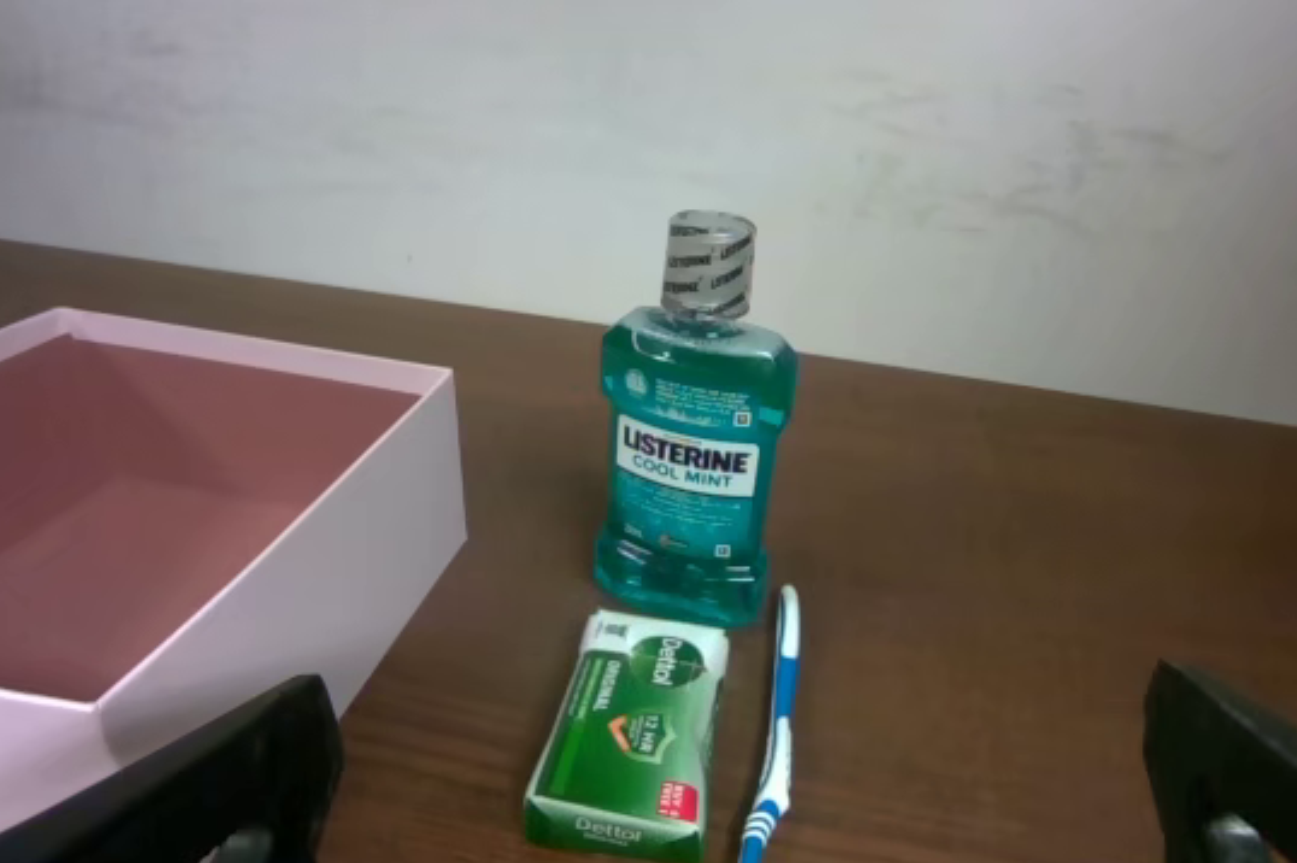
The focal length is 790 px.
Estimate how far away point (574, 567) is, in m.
0.376
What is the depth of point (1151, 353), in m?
0.598
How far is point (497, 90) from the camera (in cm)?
57.2
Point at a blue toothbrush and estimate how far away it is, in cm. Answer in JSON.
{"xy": [770, 808], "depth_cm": 26.1}
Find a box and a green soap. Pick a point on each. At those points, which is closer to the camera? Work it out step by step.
Box: at (206, 519), depth ≈ 38.0 cm
Green soap: at (618, 782), depth ≈ 24.8 cm
Comparison: 24.8 < 38.0
Answer: green soap
